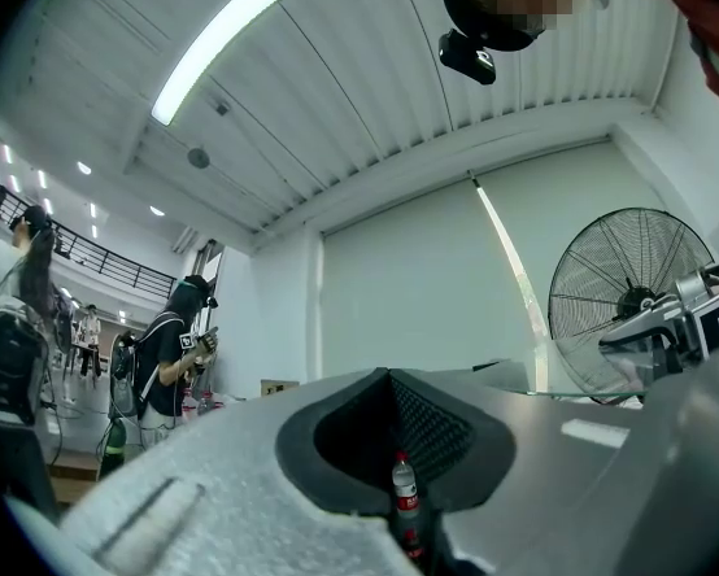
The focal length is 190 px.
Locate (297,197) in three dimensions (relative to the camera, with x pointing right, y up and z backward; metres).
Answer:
(-0.741, 1.044, -2.136)

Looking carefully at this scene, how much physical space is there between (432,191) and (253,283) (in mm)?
2425

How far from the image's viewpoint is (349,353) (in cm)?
165.2

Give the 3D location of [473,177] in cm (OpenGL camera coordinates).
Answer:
(105.3, 104.8, -148.7)

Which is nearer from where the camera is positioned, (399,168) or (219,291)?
(399,168)

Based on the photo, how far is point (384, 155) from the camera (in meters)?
1.676

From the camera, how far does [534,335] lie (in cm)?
98.2

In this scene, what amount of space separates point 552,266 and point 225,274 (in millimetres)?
4265

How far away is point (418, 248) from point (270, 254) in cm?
187.3

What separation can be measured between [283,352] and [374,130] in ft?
7.261

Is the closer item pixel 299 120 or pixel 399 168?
pixel 299 120

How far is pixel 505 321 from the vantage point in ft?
3.643

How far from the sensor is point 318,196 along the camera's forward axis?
2.086m

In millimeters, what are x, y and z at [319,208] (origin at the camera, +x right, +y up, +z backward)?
(-448, 870, -2045)

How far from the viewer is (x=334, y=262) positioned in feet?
6.772

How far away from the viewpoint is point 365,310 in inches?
66.74

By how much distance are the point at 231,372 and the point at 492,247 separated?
313.1 centimetres

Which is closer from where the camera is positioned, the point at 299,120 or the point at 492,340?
the point at 492,340

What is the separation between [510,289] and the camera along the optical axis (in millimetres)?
1136

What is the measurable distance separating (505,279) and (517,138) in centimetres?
136.1

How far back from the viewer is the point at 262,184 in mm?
1890
